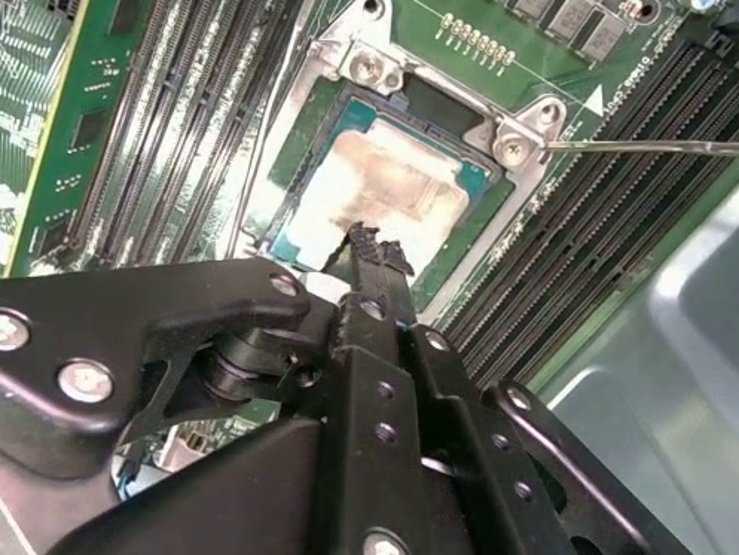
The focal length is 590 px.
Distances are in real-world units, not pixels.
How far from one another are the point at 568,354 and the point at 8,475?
0.184m

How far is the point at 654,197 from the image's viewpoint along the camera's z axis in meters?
0.181

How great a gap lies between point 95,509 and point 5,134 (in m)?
0.140

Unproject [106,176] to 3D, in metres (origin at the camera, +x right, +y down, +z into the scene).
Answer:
(-0.076, -0.029, 0.166)

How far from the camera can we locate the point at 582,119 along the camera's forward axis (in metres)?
0.169

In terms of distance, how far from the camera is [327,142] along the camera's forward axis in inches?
6.40

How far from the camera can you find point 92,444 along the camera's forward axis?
0.063 m

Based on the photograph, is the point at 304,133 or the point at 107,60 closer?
the point at 107,60

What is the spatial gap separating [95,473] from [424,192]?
0.397 ft

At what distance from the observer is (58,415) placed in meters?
0.060

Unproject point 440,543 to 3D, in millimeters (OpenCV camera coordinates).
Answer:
(9, 35, 76)

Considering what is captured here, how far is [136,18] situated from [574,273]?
5.68 inches

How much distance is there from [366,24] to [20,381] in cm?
12.4

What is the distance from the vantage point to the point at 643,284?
197 millimetres

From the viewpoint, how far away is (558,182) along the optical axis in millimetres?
178

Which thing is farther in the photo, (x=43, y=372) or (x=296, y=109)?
(x=296, y=109)

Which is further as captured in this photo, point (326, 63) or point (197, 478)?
point (326, 63)

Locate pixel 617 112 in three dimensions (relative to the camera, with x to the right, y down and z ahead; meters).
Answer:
(0.068, -0.045, 0.169)

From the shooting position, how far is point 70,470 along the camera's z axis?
0.064 metres

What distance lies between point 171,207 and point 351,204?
0.177ft

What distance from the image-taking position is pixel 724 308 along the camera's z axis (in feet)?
0.569

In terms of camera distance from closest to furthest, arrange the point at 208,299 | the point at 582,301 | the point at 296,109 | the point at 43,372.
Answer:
the point at 43,372 < the point at 208,299 < the point at 296,109 < the point at 582,301

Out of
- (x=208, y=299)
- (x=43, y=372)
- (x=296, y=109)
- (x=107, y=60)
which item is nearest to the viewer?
(x=43, y=372)
